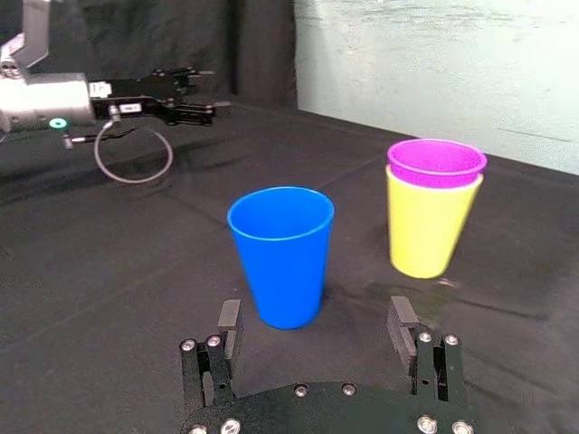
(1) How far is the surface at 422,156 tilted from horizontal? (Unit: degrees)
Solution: 79 degrees
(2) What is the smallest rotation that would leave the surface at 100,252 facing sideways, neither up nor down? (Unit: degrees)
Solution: 90 degrees
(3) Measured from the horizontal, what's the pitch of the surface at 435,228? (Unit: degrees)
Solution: 83 degrees
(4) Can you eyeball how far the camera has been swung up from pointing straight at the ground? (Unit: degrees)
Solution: 59 degrees
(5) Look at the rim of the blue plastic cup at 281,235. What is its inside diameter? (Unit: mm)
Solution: 61 mm
